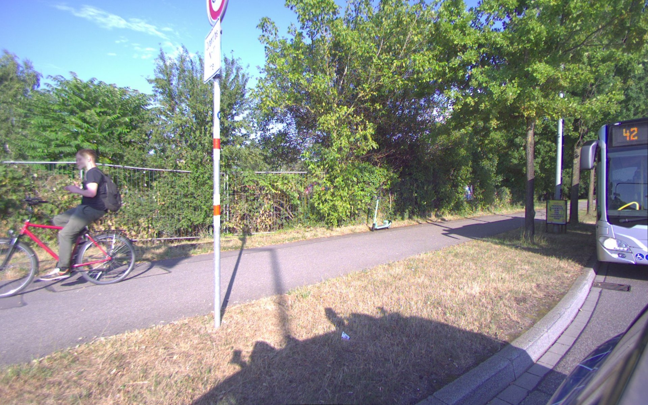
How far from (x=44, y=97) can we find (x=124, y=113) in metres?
1.92

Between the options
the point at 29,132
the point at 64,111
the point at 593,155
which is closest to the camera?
the point at 593,155

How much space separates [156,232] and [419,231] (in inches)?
335

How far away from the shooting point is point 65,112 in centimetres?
907

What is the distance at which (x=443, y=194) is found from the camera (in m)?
16.9

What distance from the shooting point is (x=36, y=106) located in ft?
30.1

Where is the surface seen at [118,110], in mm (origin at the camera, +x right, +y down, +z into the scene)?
(-5764, -2428, 9597)

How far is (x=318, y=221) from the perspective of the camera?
10.7 m

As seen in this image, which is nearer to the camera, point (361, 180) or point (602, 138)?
point (602, 138)

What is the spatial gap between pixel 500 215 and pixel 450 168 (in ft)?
17.6

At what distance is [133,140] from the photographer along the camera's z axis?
10165 mm

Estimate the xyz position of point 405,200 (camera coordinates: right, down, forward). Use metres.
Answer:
(3.66, 0.07, 14.37)

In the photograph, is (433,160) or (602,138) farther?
(433,160)

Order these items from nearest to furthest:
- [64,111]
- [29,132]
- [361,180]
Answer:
[29,132], [64,111], [361,180]

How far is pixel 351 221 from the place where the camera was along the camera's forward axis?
446 inches

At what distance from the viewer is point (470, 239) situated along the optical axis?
32.0ft

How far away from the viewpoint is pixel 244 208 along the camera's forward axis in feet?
33.8

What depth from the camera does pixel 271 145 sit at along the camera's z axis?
12384 mm

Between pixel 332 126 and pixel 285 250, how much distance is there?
162 inches

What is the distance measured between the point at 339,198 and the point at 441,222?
6479mm

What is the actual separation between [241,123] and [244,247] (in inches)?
145

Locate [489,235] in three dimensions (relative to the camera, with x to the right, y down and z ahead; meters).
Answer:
(5.45, 1.14, 10.78)

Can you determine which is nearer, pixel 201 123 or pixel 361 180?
pixel 201 123
